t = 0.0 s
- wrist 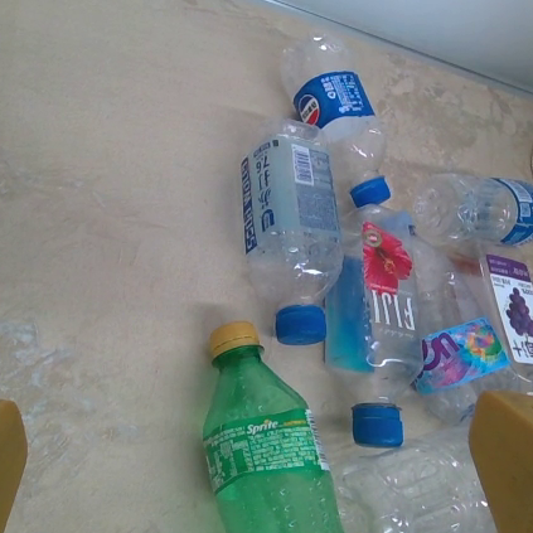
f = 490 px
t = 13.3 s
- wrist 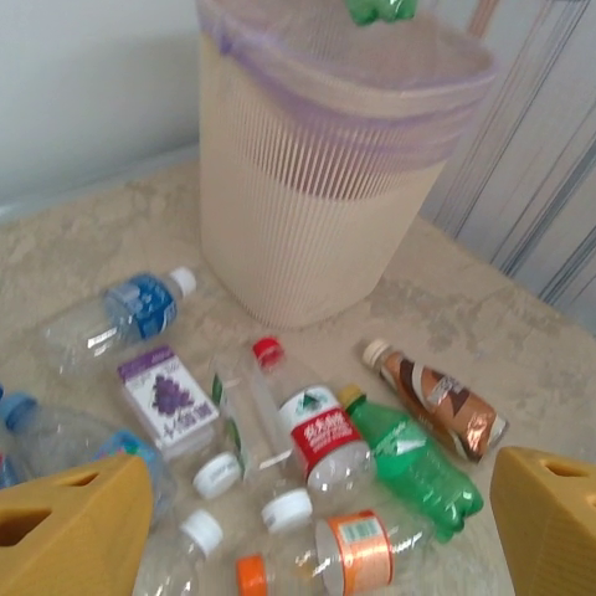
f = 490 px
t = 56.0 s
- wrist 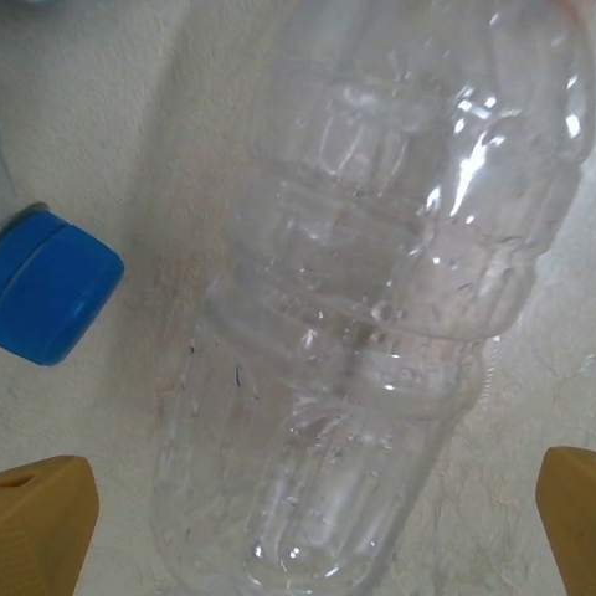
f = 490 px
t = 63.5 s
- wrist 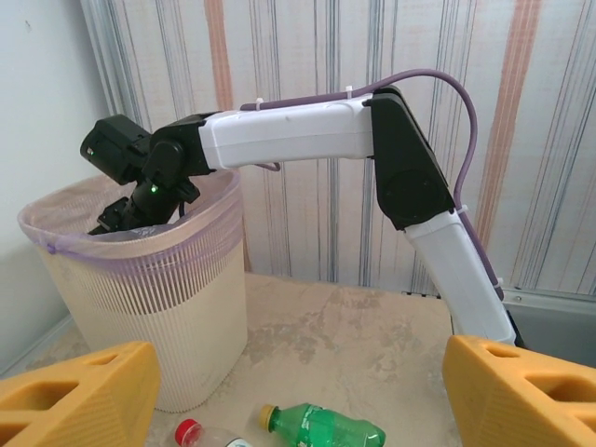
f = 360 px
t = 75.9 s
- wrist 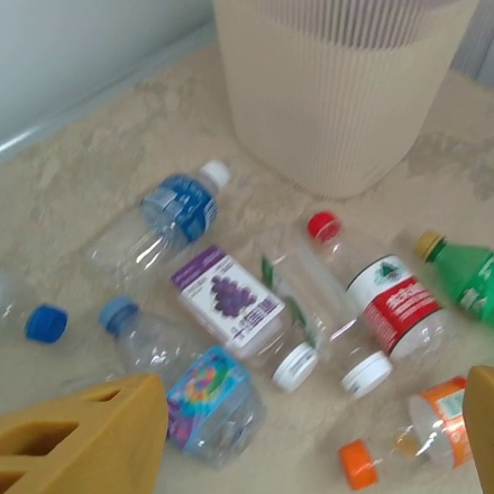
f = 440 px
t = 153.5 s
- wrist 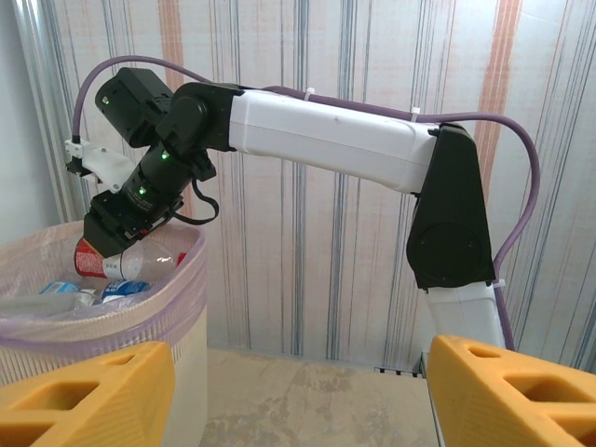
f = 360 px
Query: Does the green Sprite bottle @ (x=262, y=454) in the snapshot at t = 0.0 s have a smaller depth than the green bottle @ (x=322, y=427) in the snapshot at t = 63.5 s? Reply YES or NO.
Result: YES.
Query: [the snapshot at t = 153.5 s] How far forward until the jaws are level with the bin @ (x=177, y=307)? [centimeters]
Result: 23.0
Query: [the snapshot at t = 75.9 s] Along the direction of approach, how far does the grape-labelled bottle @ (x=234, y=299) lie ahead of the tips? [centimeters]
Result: 24.2
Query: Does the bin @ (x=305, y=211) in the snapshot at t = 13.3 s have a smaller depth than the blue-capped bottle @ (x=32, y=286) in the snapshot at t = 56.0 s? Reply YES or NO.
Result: NO.
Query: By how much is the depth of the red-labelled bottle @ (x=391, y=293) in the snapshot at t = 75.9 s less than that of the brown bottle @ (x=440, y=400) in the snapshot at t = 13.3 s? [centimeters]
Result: 11.7
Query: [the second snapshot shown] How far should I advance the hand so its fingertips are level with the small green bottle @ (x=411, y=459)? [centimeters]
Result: 25.1
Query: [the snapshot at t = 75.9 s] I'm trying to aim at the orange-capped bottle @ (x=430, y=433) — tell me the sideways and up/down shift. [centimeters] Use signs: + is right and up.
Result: [8.9, -20.5]
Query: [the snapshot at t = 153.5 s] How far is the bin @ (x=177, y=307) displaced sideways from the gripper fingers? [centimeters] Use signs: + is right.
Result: -12.4
